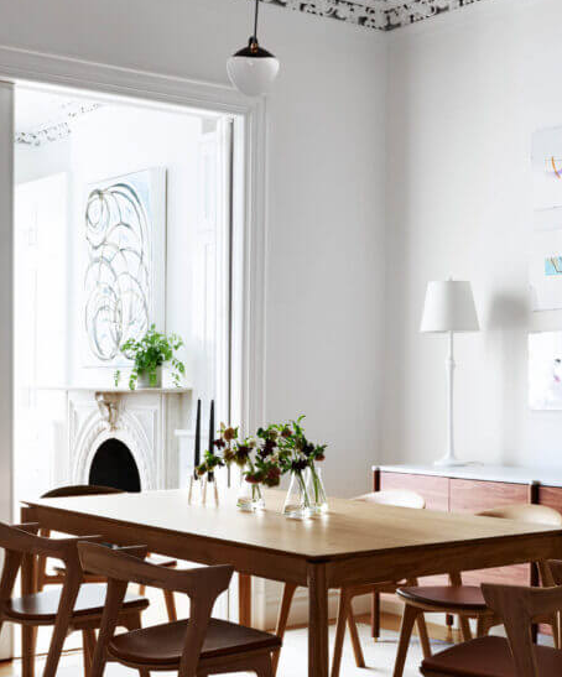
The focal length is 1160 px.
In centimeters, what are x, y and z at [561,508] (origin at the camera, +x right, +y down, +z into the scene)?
(113, 69, 462)

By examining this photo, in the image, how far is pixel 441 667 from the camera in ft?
9.59

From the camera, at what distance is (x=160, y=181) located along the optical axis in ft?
24.4

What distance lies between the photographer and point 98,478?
308 inches

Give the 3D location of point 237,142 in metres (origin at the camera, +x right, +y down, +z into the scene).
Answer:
(-0.22, -0.98, 5.83)

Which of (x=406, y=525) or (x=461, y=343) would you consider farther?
(x=461, y=343)

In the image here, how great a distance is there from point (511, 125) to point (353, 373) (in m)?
1.54

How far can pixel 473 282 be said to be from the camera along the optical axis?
5.75 meters

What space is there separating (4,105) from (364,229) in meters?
2.03

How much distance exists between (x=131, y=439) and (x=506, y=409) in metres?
2.79

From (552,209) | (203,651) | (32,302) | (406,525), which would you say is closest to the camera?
(203,651)

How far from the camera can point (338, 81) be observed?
6.12 metres

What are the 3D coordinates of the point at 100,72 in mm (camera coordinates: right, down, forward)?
(-814, -1206, 5305)

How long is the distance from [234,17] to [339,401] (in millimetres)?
2023

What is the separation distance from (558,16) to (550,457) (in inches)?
81.0

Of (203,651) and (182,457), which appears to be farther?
(182,457)

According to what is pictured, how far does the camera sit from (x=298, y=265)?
5967 mm

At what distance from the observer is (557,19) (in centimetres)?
534

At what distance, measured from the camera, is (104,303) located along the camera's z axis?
8.14 m

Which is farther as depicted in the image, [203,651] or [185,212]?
[185,212]

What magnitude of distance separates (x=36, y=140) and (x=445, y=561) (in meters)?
6.69

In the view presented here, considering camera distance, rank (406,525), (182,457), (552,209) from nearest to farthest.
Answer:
1. (406,525)
2. (552,209)
3. (182,457)

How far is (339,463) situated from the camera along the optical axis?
609cm
